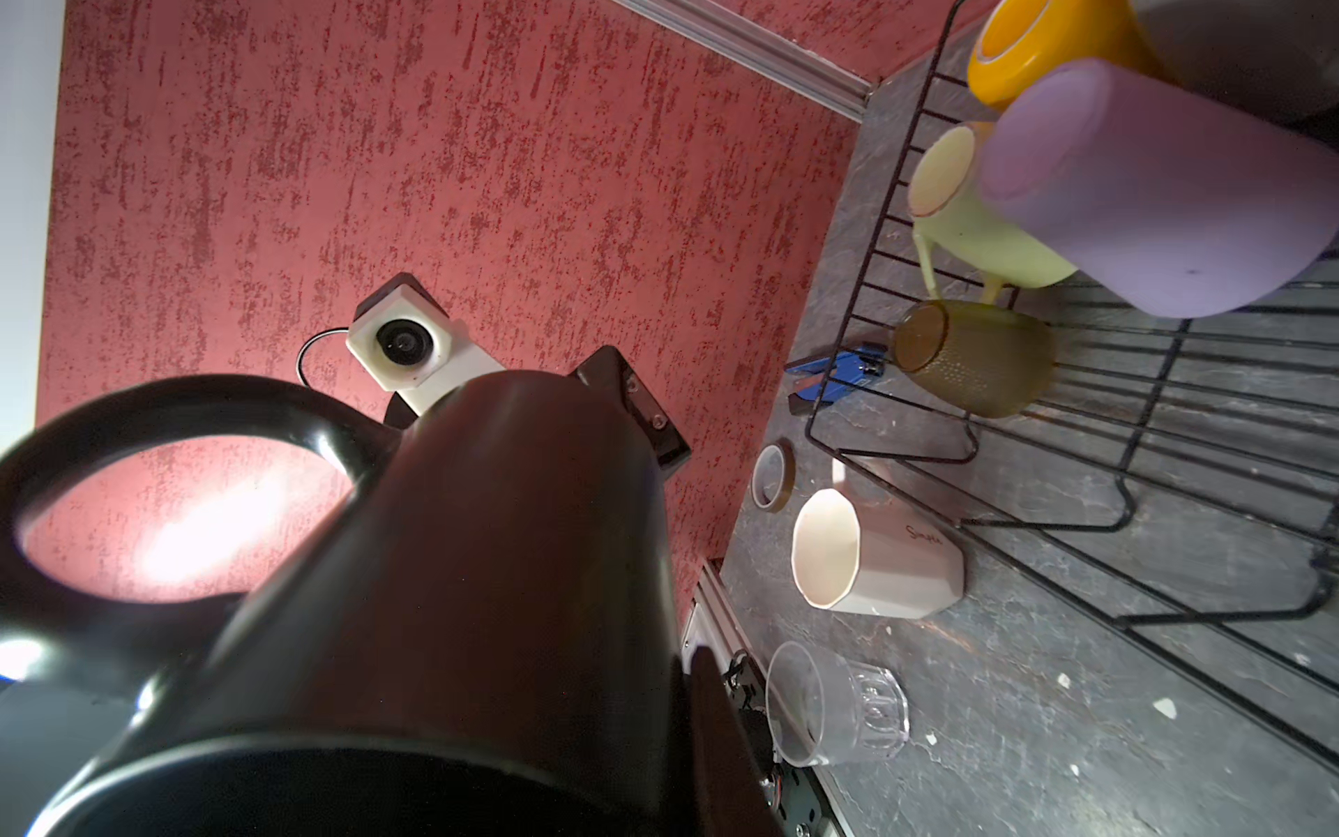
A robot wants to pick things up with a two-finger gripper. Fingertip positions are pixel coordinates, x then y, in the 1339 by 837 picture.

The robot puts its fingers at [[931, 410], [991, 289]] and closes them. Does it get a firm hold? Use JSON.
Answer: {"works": true}

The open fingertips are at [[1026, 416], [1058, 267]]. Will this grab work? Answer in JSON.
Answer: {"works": false, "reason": "misses"}

